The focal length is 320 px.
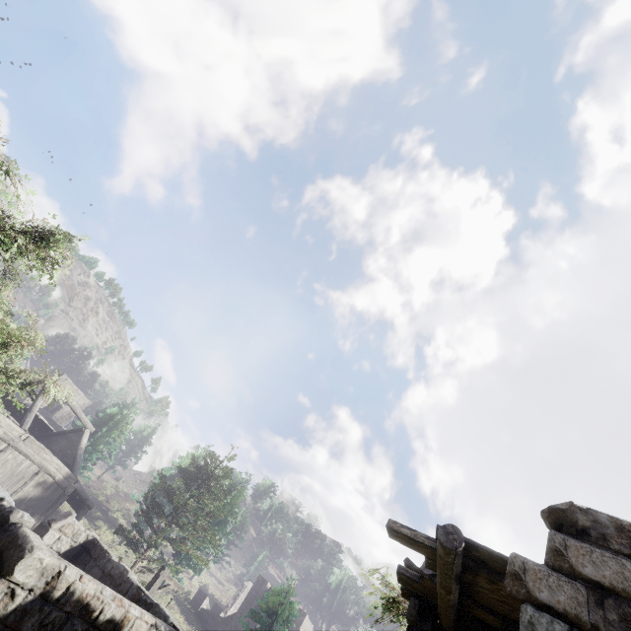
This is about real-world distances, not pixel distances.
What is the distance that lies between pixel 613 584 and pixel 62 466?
1008 inches

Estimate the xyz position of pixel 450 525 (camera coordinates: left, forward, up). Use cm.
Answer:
(-170, 398, -265)

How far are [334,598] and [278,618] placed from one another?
5057cm

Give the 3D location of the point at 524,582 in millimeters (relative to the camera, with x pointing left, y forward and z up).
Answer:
(-2096, 3172, -2681)

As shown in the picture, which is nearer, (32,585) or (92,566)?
(32,585)

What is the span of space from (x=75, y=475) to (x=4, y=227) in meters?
22.1

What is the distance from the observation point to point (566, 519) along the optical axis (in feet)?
11.5

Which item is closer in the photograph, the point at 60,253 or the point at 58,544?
the point at 60,253

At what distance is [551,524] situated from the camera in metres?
3.62

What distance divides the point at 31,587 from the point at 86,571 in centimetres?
687

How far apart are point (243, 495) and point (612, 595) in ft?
105

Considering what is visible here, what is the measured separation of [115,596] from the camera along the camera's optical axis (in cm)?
618

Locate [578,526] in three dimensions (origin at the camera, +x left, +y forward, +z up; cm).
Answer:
(-288, 345, -231)

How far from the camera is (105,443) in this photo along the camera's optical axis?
30.9m

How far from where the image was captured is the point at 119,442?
105 ft

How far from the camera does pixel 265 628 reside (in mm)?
21281

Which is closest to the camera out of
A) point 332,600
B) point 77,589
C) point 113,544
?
point 77,589

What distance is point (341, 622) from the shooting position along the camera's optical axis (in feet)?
188

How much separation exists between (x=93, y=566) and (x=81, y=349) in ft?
267

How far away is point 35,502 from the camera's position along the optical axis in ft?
60.4

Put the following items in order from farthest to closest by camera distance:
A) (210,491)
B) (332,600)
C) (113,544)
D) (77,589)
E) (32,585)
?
(332,600) → (113,544) → (210,491) → (77,589) → (32,585)

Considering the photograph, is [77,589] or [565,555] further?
[77,589]

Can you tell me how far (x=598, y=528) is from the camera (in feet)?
11.2
